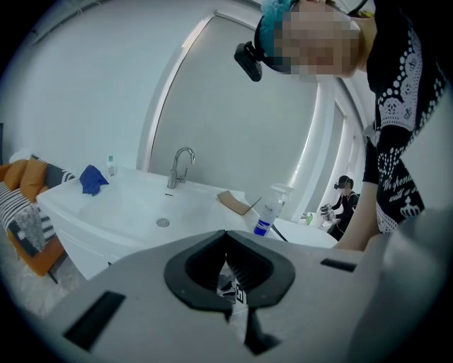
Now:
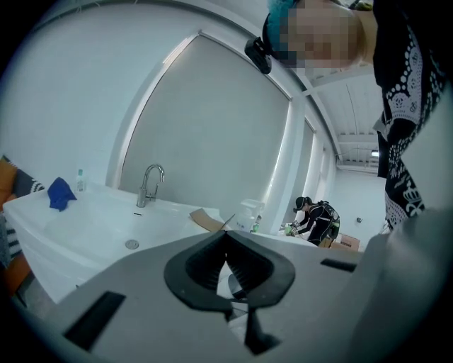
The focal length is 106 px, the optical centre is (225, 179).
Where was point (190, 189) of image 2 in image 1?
[216, 172]
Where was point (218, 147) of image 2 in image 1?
[244, 130]
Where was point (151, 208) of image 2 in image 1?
[181, 189]
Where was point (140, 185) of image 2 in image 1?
[170, 167]
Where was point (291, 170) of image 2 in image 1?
[319, 157]
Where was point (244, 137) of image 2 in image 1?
[271, 119]
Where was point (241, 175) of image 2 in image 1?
[267, 159]
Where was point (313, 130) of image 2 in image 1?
[344, 115]
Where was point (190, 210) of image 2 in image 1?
[218, 192]
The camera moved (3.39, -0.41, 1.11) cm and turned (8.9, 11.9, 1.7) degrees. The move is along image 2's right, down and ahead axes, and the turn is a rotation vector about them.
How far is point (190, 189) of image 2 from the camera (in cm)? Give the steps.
In image 1: (216, 172)
Lens distortion: small
With the camera's turn undone = (216, 172) rotated by (-8.9, -11.9, -1.7) degrees = (193, 189)
Shift in x = 193 - 190 = 3 px, too small to triangulate
Depth by eye: about 88.3 cm
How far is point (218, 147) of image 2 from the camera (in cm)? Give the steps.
In image 1: (244, 130)
Lens distortion: small
With the camera's turn undone = (244, 130) rotated by (-8.9, -11.9, -1.7) degrees = (220, 149)
Shift in x = 220 - 218 = 2 px, too small to triangulate
Depth by eye: about 95.4 cm
